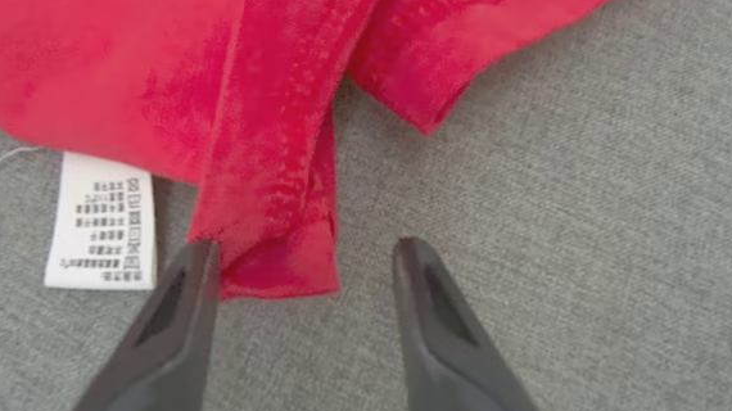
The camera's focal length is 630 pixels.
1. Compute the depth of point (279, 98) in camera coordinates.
4.1 in
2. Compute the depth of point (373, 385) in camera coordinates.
4.9 in
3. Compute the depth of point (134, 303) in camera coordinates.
4.9 in
